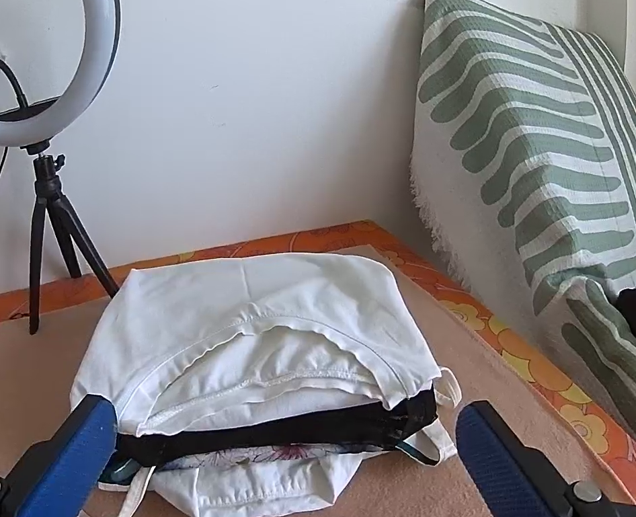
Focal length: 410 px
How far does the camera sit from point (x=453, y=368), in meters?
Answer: 0.394 m
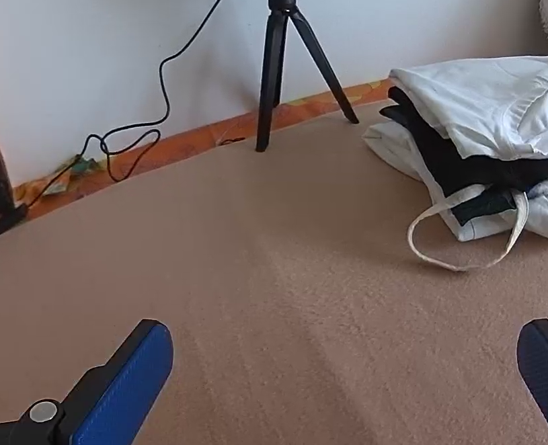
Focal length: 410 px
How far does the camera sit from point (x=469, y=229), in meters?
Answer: 0.296 m
